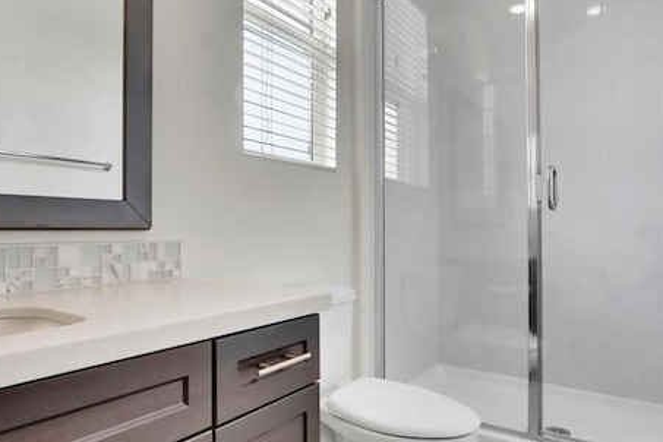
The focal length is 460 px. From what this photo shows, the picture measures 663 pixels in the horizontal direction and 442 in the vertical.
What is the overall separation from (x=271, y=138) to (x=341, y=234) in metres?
0.61

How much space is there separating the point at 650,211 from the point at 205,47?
2.19m

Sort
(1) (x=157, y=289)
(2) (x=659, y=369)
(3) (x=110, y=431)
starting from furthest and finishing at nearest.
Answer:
1. (2) (x=659, y=369)
2. (1) (x=157, y=289)
3. (3) (x=110, y=431)

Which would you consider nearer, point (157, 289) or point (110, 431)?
point (110, 431)

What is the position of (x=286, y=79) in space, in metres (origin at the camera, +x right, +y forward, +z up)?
(-0.17, 1.76, 0.54)

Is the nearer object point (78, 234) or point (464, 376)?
point (78, 234)

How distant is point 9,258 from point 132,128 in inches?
16.9

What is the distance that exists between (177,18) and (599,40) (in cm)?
213

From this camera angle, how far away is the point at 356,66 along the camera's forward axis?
7.08 ft

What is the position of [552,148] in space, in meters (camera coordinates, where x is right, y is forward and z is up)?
(1.17, 2.39, 0.38)

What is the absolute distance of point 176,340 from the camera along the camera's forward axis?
2.12 ft

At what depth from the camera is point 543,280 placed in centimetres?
233

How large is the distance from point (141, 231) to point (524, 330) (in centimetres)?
187

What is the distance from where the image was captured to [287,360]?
2.75 feet

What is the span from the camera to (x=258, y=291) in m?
0.95

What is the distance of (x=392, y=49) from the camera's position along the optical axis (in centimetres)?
236

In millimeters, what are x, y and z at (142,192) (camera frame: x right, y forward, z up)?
(-502, 1229, 74)

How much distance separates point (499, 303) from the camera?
238cm

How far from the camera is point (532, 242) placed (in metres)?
2.16

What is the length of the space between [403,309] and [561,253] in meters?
0.91

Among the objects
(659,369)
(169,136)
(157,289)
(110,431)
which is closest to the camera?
(110,431)

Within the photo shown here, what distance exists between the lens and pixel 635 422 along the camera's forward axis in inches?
81.0

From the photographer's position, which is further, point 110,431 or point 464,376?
point 464,376
